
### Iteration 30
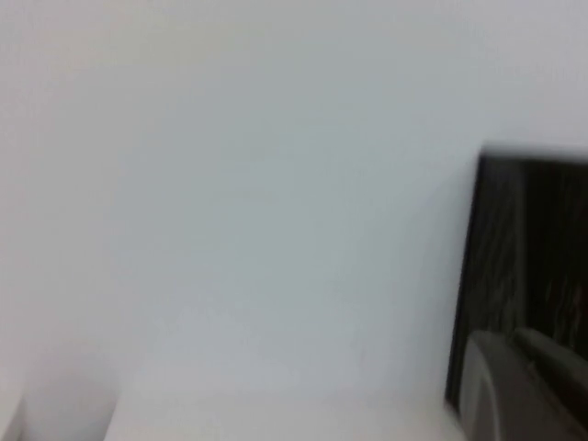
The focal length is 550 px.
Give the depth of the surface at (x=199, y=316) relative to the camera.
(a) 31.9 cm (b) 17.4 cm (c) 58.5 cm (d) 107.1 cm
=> c

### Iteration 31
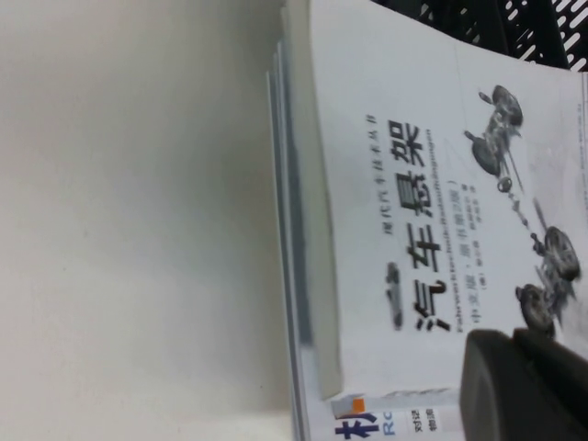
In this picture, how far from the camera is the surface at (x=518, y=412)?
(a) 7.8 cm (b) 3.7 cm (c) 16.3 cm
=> a

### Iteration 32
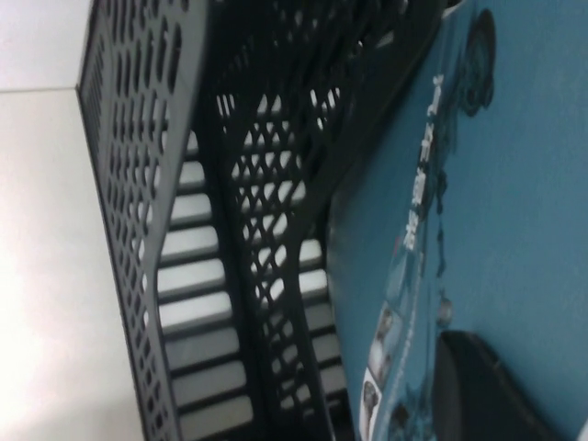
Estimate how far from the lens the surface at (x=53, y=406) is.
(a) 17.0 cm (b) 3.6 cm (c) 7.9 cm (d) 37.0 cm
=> d
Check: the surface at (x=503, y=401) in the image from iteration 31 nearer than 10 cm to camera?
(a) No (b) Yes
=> b
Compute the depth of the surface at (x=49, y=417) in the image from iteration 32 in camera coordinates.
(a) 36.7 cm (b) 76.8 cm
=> a
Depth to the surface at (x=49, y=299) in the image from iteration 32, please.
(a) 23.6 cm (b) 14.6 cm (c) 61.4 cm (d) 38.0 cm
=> d
